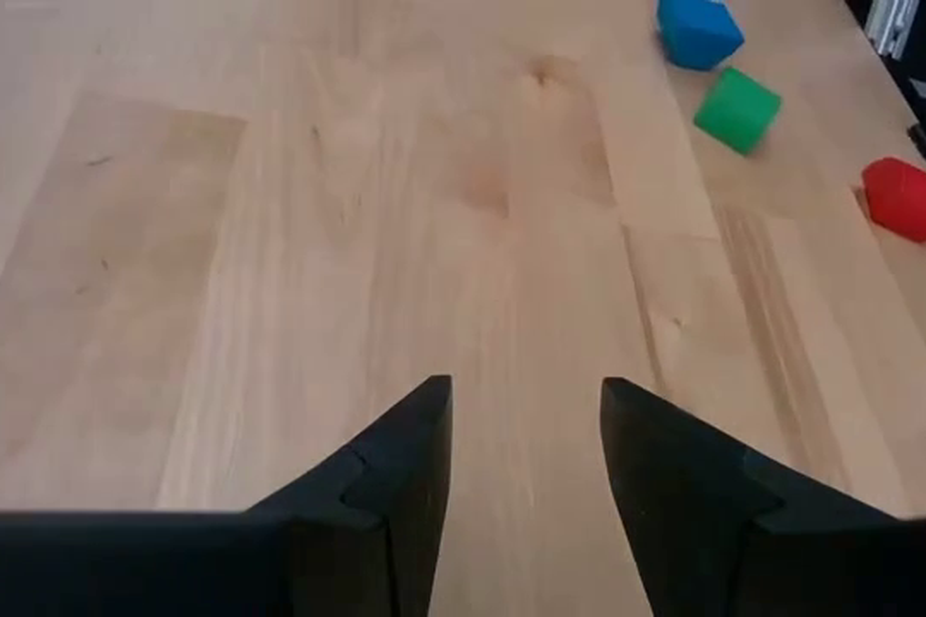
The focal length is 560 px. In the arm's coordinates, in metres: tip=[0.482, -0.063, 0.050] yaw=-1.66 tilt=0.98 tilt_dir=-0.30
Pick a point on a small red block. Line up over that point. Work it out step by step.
Small red block: at (911, 197)
Spot straight below the gripper: (459, 485)
Offset right in the image: about 0.211 m
Offset up in the image: about 0.146 m
Image right, in the arm's axes = (cos(yaw), sin(yaw)) = (cos(-1.66), sin(-1.66)) = (-0.089, -0.996)
Image up, in the arm's axes = (-sin(yaw), cos(yaw)) = (0.996, -0.089)
Move = offset right * image right + offset up * image up = 0.211 * (-0.089, -0.996) + 0.146 * (0.996, -0.089) = (0.127, -0.223) m
Target = tip + move = (0.482, -0.063) + (0.127, -0.223) = (0.609, -0.286) m
Length of the move = sqrt(0.127^2 + (-0.223)^2) = 0.257 m
Lined up before the move (within 0.02 m)? 0.257 >= 0.02, so no
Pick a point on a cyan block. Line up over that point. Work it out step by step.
Cyan block: at (702, 35)
Spot straight below the gripper: (459, 485)
Offset right in the image: about 0.110 m
Offset up in the image: about 0.222 m
Image right, in the arm's axes = (cos(yaw), sin(yaw)) = (cos(-1.66), sin(-1.66)) = (-0.089, -0.996)
Image up, in the arm's axes = (-sin(yaw), cos(yaw)) = (0.996, -0.089)
Move = offset right * image right + offset up * image up = 0.110 * (-0.089, -0.996) + 0.222 * (0.996, -0.089) = (0.211, -0.129) m
Target = tip + move = (0.482, -0.063) + (0.211, -0.129) = (0.693, -0.192) m
Length of the move = sqrt(0.211^2 + (-0.129)^2) = 0.247 m
Lined up before the move (within 0.02 m)? 0.247 >= 0.02, so no
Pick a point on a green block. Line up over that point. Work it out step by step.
Green block: at (739, 105)
Spot straight below the gripper: (459, 485)
Offset right in the image: about 0.123 m
Offset up in the image: about 0.179 m
Image right, in the arm's axes = (cos(yaw), sin(yaw)) = (cos(-1.66), sin(-1.66)) = (-0.089, -0.996)
Image up, in the arm's axes = (-sin(yaw), cos(yaw)) = (0.996, -0.089)
Move = offset right * image right + offset up * image up = 0.123 * (-0.089, -0.996) + 0.179 * (0.996, -0.089) = (0.167, -0.138) m
Target = tip + move = (0.482, -0.063) + (0.167, -0.138) = (0.649, -0.201) m
Length of the move = sqrt(0.167^2 + (-0.138)^2) = 0.217 m
Lined up before the move (within 0.02 m)? 0.217 >= 0.02, so no
